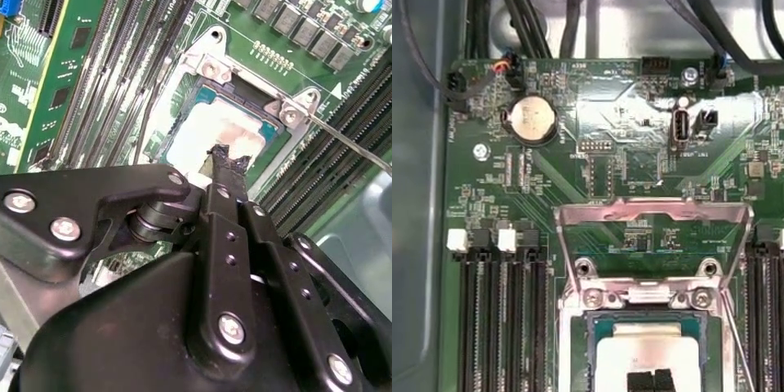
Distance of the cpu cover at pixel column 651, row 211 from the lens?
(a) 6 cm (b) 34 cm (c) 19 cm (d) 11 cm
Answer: (c) 19 cm
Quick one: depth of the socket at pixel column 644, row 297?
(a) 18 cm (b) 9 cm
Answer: (a) 18 cm
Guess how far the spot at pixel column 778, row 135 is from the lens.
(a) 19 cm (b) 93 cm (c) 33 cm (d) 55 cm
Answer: (a) 19 cm
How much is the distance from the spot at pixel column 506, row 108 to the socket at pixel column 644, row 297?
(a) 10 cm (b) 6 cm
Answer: (a) 10 cm
